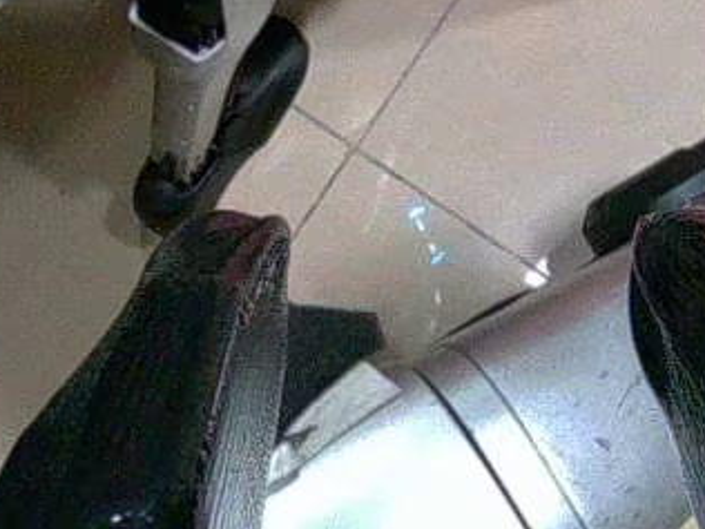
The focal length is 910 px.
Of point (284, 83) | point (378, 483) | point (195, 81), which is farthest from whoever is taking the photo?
point (284, 83)

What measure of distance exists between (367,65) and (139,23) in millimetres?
192

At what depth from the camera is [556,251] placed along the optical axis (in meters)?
0.65

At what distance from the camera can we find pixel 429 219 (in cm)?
66.7

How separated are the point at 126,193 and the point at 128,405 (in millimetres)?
723

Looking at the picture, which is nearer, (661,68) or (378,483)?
(378,483)

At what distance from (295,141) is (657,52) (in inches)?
10.77

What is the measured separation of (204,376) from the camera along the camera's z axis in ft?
0.23

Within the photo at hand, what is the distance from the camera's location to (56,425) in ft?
0.23

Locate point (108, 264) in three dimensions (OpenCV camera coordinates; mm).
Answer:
(-202, -1, 769)

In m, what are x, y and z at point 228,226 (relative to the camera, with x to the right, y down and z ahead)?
(-0.013, -0.004, 0.095)

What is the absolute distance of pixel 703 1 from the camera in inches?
24.61

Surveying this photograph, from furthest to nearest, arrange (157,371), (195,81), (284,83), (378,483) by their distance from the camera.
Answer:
1. (284,83)
2. (195,81)
3. (378,483)
4. (157,371)

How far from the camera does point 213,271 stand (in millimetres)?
82

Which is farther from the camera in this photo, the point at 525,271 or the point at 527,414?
the point at 525,271

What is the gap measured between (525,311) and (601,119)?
466mm

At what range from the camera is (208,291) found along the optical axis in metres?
0.08

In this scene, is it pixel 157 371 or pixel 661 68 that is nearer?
pixel 157 371

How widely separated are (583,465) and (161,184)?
55.7 cm

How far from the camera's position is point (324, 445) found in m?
0.18

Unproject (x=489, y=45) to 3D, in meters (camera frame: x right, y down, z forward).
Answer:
(0.101, -0.162, 0.660)

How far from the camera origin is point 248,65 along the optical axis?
68.2cm

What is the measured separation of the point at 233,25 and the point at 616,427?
16.35 inches
